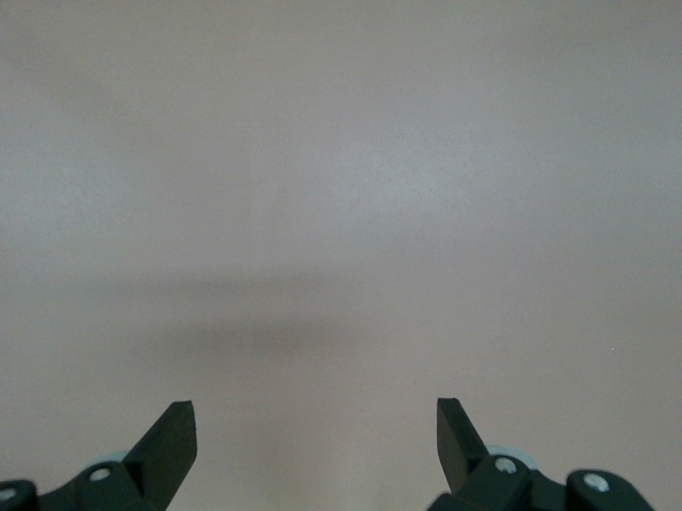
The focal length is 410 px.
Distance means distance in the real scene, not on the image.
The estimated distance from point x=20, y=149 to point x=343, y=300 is 543 mm.
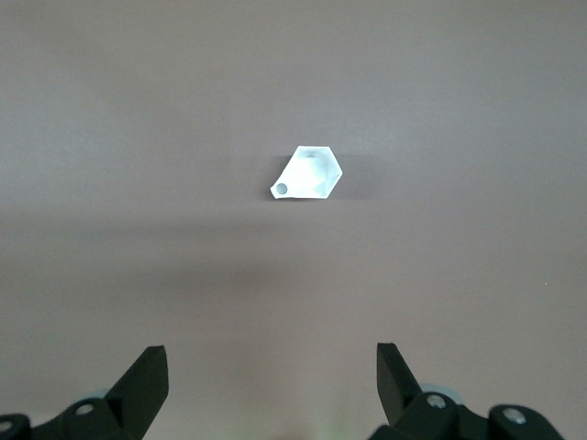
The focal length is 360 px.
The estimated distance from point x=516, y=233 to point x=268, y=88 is 500 mm.
